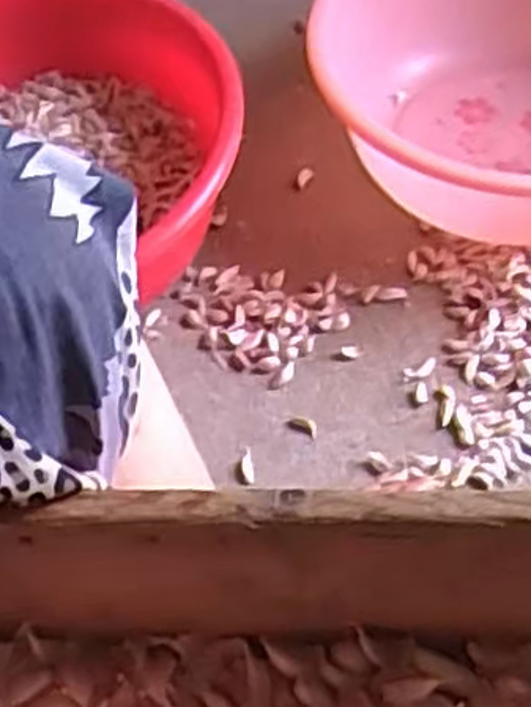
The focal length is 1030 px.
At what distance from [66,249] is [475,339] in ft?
1.898

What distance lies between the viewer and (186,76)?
36.75 inches

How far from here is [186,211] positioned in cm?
79.5

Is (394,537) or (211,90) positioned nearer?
(394,537)

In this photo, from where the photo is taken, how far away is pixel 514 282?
33.79 inches

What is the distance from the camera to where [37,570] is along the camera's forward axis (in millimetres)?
330

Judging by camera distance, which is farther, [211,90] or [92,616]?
[211,90]

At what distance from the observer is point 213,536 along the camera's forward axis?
0.990ft

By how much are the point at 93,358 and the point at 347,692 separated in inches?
5.69

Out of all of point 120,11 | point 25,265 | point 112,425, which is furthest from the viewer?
point 120,11

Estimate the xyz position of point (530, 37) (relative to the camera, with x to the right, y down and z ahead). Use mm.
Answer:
(247, -295, 972)

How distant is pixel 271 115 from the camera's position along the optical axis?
3.353 feet

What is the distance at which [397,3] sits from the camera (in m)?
0.960

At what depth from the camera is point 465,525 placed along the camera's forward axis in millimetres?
290

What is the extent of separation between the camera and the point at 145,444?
1.242 ft

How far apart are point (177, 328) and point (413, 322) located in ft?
0.664

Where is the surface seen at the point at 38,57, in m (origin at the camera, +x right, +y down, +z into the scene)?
(-0.214, -0.279, 1.005)

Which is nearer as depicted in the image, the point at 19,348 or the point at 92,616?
the point at 19,348

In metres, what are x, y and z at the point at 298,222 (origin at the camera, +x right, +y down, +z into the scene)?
(0.031, -0.120, 0.964)

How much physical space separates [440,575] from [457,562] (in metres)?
0.012

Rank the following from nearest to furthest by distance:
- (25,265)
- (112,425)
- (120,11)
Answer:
(25,265) < (112,425) < (120,11)

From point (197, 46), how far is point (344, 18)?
143 millimetres

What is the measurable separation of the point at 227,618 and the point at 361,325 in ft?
1.777
